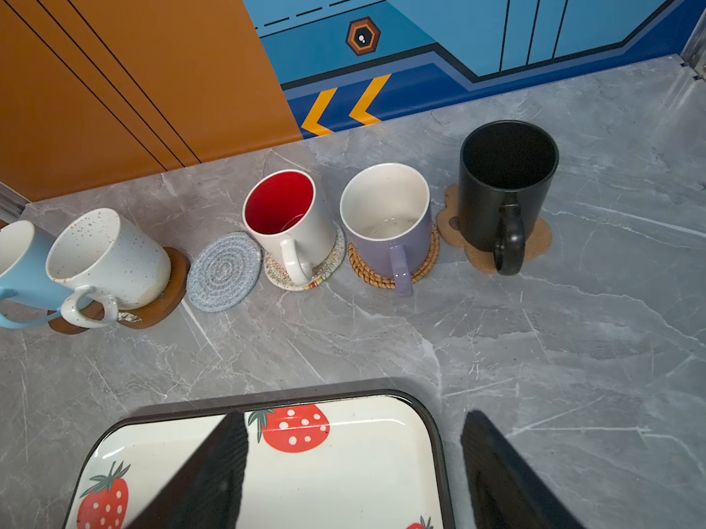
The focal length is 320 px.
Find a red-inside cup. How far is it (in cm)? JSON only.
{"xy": [279, 201], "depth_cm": 37.8}
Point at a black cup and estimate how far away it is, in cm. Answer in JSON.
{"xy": [510, 155], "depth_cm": 32.2}
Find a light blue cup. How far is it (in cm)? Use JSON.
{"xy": [25, 280], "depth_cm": 36.2}
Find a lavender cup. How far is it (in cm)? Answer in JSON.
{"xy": [387, 195], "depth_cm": 35.2}
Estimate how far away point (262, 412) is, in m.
0.309
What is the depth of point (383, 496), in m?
0.263
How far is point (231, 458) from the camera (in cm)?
8.3
